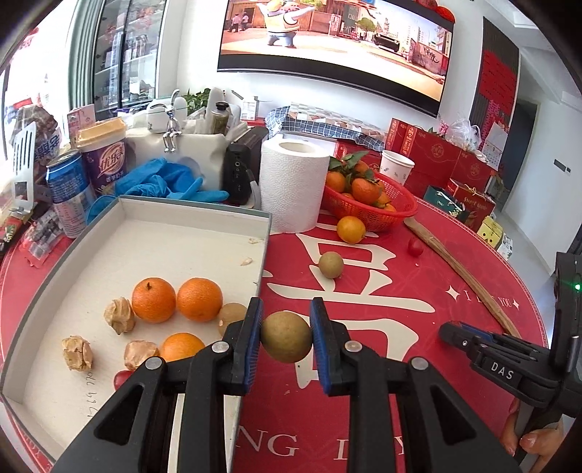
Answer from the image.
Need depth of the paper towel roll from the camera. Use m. That's 0.218 m.
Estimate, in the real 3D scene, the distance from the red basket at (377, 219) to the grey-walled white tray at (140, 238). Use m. Estimated: 0.292 m.
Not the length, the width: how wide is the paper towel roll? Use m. 0.075 m or so.
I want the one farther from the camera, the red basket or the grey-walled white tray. The red basket is further away.
